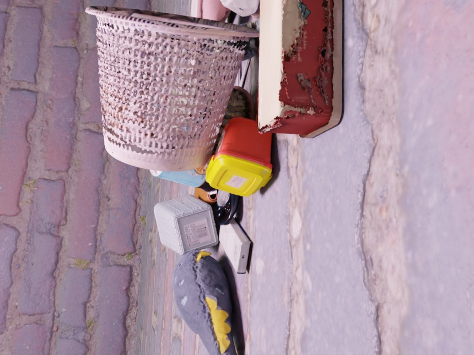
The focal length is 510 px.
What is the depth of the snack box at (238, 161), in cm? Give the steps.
Edges: (239, 117), (239, 195)
Real span ≈ 10.5 cm
Span in pixels = 195 - 117 = 78 px
Distance from the camera = focal length × real span / span in pixels = 510 × 10.5 / 78 = 68.7 cm
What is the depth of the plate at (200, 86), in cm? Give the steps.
Edges: (198, 38), (199, 135)
Real span ≈ 19.6 cm
Span in pixels = √((199 - 198)² + (135 - 38)²) = 97 px
Distance from the camera = focal length × real span / span in pixels = 510 × 19.6 / 97 = 103.1 cm
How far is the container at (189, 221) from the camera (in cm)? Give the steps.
Edges: (158, 231), (214, 217)
Real span ≈ 10.9 cm
Span in pixels = √((214 - 158)² + (231 - 217)²) = 58 px
Distance from the camera = focal length × real span / span in pixels = 510 × 10.9 / 58 = 95.8 cm
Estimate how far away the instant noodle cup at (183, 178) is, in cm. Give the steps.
Edges: (150, 170), (216, 193)
Real span ≈ 12.5 cm
Span in pixels = √((216 - 150)² + (193 - 170)²) = 70 px
Distance from the camera = focal length × real span / span in pixels = 510 × 12.5 / 70 = 91.1 cm
